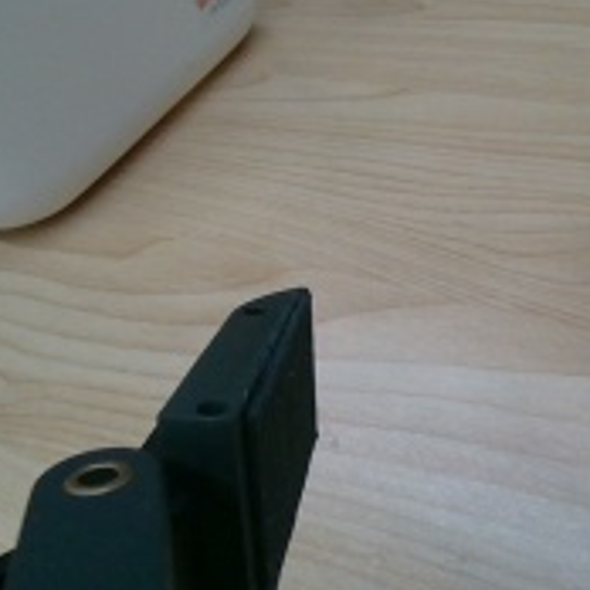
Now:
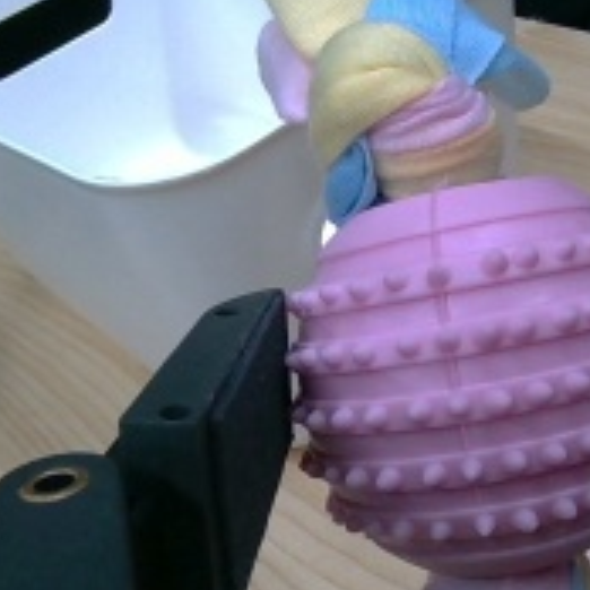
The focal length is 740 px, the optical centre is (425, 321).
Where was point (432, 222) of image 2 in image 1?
moved
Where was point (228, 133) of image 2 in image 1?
out of view
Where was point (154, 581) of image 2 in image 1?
on the gripper
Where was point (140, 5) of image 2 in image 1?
out of view
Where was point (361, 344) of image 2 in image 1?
moved
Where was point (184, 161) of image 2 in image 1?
out of view
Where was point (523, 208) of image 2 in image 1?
moved
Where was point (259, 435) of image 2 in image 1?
on the gripper
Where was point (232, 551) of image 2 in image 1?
on the gripper
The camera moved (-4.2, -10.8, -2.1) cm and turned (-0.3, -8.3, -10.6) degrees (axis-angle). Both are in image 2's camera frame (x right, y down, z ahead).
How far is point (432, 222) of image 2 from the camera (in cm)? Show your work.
In image 1: it moved, so can't triangulate
Depth ≈ 8.7 cm
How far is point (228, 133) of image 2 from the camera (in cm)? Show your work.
In image 1: out of view, so can't triangulate
Depth ≈ 45.2 cm
